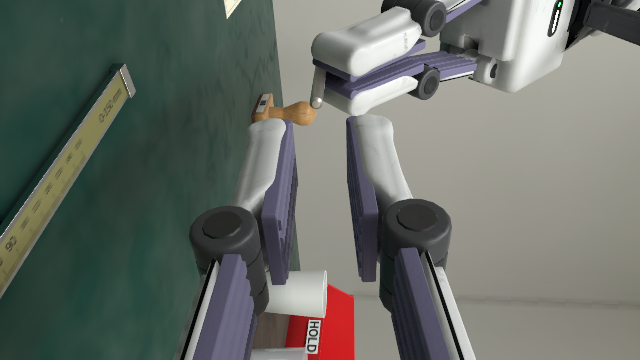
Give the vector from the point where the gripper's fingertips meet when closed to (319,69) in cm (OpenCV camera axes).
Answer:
(-0.1, -4.5, 5.8)

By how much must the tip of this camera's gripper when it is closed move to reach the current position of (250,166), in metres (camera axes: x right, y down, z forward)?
(-0.018, -0.003, -0.014)

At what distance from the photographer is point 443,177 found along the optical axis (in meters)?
1.714

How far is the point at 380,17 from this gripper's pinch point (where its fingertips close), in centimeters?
9.4

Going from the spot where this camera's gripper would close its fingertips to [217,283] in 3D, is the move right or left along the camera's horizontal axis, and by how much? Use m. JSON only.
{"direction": "left", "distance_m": 0.020}

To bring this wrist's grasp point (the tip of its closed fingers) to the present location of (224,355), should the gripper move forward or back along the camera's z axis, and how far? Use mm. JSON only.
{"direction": "back", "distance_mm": 54}

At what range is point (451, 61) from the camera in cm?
23.4

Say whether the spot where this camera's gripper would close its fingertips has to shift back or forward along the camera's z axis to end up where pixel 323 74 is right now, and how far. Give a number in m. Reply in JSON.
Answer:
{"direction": "forward", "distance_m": 0.056}

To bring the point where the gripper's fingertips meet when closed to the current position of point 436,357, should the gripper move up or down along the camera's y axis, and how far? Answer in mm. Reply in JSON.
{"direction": "down", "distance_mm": 29}

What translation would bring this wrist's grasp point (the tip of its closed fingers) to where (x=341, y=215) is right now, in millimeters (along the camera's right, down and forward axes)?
(84, 140, 1728)

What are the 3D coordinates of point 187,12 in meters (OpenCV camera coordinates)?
(-0.104, -0.132, 0.374)

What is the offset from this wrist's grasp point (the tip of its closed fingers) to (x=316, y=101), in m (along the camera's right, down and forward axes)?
(-0.002, -0.028, 0.036)

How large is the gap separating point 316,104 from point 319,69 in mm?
28

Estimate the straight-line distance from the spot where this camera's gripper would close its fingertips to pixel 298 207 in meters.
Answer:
1.728

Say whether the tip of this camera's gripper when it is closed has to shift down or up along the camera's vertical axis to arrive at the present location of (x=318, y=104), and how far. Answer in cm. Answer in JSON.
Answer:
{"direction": "up", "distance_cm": 2.7}

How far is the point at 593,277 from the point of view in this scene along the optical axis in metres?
1.945

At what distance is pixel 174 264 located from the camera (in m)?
0.355

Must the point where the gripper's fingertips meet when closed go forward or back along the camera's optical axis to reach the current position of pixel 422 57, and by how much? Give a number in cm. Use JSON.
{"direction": "forward", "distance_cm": 9.9}
